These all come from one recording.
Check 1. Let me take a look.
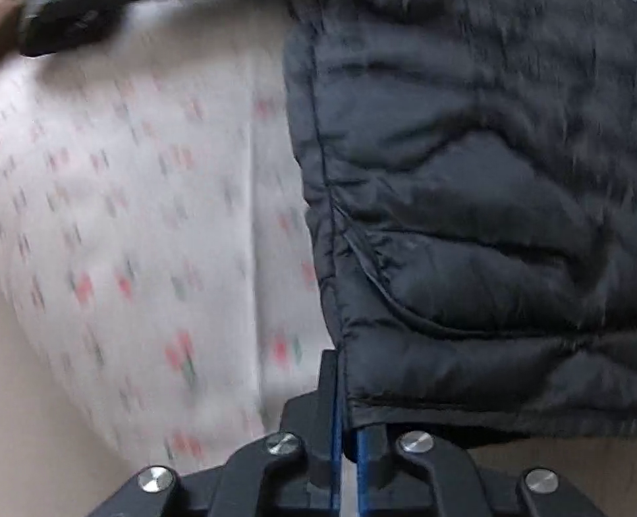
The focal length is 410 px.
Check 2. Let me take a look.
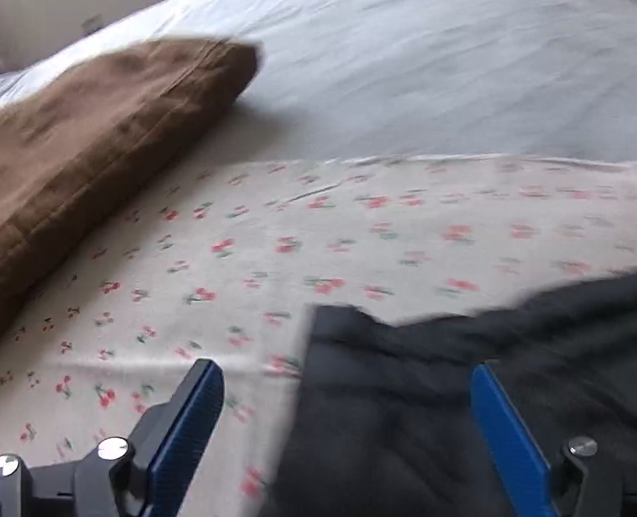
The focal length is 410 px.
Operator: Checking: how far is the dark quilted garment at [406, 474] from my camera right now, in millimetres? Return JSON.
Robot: {"answer_mm": 152}
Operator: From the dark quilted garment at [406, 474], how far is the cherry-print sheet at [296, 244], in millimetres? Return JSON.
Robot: {"answer_mm": 151}
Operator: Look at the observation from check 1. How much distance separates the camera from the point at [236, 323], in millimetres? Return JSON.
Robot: {"answer_mm": 182}
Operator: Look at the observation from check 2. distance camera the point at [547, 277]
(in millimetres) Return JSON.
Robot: {"answer_mm": 210}
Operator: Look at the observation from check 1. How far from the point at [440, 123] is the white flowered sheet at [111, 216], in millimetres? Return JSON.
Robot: {"answer_mm": 187}
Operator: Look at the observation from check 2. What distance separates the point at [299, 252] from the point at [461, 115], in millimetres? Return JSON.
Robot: {"answer_mm": 196}
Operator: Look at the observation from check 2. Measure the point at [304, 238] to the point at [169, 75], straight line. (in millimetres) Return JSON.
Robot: {"answer_mm": 234}
